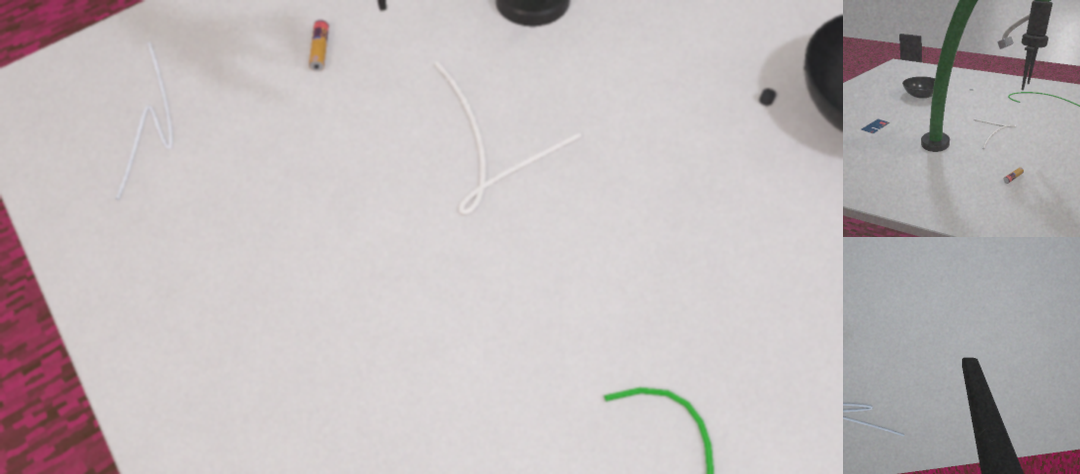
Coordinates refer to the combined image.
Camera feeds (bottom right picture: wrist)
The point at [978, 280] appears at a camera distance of 0.309 m.
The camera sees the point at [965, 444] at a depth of 0.480 m.
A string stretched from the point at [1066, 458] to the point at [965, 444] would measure 1.643 m.
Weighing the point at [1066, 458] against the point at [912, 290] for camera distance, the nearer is the point at [912, 290].
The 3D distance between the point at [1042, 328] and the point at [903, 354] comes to 0.185 m.
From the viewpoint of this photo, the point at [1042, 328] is 0.357 m away.
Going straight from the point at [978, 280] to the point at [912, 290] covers 0.078 m.
